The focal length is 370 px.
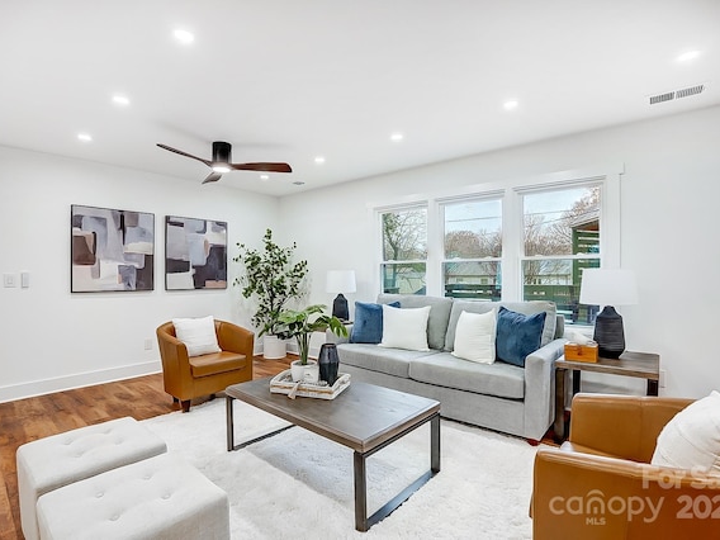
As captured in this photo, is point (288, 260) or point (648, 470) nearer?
point (648, 470)

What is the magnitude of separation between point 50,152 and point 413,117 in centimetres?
392

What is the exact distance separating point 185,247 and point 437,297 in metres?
3.46

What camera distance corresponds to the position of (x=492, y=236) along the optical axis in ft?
13.4

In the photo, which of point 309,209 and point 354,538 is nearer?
point 354,538

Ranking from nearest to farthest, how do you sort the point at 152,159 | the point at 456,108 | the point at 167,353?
the point at 456,108 < the point at 167,353 < the point at 152,159

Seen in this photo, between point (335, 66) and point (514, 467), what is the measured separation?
111 inches

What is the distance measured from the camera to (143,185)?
476 centimetres

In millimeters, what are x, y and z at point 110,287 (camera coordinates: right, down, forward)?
(-2965, 204, 4476)

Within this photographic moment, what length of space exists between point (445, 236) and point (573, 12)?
9.16 feet

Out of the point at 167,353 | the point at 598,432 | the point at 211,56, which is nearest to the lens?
the point at 598,432

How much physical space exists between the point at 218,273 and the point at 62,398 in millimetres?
2274

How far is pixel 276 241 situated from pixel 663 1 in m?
5.43

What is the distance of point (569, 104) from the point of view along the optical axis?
9.29 ft

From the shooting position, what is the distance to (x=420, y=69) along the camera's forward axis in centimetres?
238

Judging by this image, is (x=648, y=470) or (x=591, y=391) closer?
(x=648, y=470)

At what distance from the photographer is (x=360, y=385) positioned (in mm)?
2717

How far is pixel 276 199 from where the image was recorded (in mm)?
6290

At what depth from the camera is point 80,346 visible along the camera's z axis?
429 cm

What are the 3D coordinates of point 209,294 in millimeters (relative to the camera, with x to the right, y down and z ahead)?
(-2169, 358, 5404)

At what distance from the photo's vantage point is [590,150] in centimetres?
335

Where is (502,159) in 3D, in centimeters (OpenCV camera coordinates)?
(152, -118, 390)

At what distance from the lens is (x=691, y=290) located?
2.89 meters
